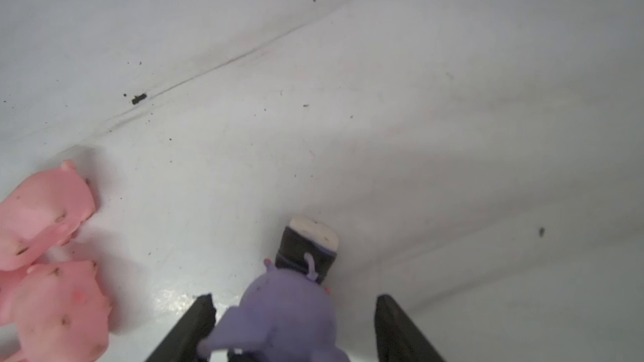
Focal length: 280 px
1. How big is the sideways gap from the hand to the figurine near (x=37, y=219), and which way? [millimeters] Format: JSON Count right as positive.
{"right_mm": -109}
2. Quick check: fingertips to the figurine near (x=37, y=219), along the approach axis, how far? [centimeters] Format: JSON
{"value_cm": 3.5}
